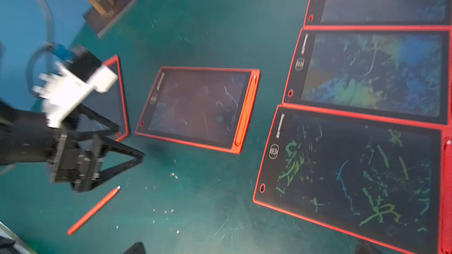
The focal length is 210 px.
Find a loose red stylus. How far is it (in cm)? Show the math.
Pixel: (93, 211)
Edge pixels: (67, 234), (120, 186)
Span in the image = sqrt((120 - 67)^2 + (234 - 186)^2) = 72 px
Actual span: about 12.2 cm
Depth = focal length * actual span / span in the image = 210 * 12.2 / 72 = 35.6 cm
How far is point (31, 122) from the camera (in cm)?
23.8
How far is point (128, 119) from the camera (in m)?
0.438
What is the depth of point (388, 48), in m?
0.327
